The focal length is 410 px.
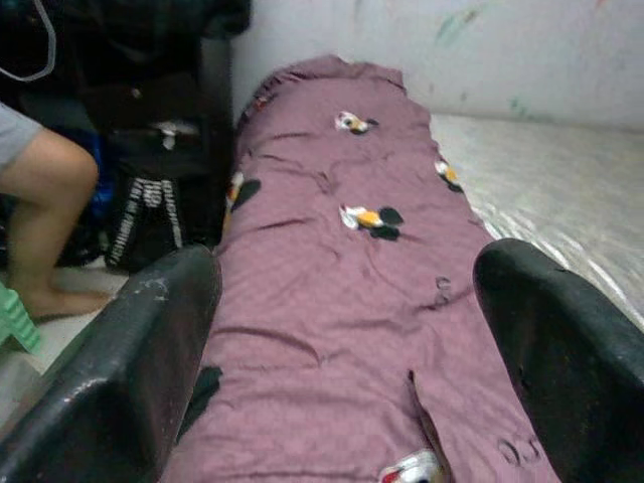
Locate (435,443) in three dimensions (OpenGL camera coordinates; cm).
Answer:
(10.4, -18.9, -38.5)

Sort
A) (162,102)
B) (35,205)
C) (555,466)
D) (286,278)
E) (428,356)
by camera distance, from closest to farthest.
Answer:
(555,466)
(428,356)
(286,278)
(35,205)
(162,102)

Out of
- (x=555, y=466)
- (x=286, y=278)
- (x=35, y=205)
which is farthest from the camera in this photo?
(x=35, y=205)

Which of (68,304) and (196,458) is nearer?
(196,458)

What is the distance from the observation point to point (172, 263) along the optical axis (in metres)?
0.083

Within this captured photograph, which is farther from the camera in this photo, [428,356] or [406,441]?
[428,356]

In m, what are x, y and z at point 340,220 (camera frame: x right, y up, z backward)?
(0.028, 0.040, -0.742)

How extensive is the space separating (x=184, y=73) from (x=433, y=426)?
0.903m

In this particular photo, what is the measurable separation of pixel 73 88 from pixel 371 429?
0.986 metres

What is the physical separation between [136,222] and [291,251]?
0.573 m

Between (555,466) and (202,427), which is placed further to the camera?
(202,427)

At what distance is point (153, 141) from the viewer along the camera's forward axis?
1.037 meters

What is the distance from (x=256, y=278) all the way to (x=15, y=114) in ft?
1.747

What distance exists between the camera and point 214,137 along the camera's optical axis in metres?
1.086

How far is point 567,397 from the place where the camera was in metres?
0.068

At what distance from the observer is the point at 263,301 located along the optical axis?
566 mm

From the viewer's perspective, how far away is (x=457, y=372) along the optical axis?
490mm

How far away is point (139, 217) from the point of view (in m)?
1.039

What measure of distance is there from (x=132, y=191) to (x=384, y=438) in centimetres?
86.8

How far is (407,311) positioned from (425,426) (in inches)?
7.24

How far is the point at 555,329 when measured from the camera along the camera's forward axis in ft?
0.229

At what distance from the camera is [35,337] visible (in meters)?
0.937

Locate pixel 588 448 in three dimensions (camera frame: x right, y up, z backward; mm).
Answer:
(41, -32, -63)
